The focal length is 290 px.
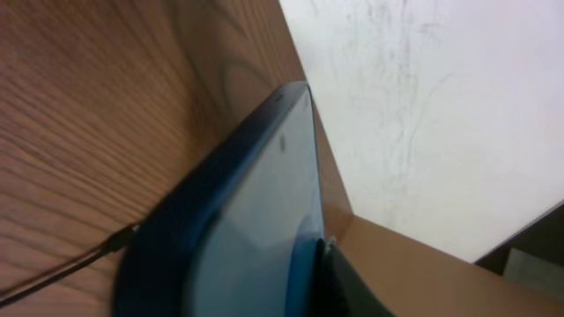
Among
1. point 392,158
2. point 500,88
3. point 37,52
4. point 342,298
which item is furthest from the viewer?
point 392,158

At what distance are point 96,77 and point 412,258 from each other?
86.8 centimetres

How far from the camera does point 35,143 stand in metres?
0.18

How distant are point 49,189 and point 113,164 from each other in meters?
0.04

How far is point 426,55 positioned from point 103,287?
375 mm

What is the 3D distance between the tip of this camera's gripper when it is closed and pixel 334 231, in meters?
0.77

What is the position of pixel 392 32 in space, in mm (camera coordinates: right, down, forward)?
(107, -126, 283)

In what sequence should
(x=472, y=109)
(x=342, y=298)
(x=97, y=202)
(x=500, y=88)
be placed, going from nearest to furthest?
(x=342, y=298) < (x=97, y=202) < (x=500, y=88) < (x=472, y=109)

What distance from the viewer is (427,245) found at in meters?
0.83

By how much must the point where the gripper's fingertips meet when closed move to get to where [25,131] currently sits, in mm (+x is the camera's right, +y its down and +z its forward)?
(-155, -50, 75)

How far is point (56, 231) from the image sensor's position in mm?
203

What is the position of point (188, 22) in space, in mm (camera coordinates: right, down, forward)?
(-80, -113, 236)

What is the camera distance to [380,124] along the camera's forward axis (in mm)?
436

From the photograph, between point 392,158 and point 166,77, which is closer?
point 166,77

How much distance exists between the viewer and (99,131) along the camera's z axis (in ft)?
0.68

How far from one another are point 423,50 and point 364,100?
0.13 m

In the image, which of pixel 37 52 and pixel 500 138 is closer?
pixel 37 52

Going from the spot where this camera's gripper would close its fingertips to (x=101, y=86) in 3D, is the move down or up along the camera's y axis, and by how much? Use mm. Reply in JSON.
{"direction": "up", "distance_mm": 84}

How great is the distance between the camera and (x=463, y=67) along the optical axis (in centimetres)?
27.6

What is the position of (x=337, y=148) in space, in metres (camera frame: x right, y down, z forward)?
(0.108, -0.021, 0.588)

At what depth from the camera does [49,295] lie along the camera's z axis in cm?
21.4

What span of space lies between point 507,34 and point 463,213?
41.7 centimetres

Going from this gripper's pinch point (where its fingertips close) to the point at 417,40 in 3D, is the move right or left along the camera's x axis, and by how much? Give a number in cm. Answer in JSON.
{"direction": "right", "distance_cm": 13.0}

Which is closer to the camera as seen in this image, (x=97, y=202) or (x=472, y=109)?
(x=97, y=202)

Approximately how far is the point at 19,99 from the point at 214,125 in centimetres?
15.7

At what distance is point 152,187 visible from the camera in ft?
0.85

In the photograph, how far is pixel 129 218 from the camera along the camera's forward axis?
0.25 metres
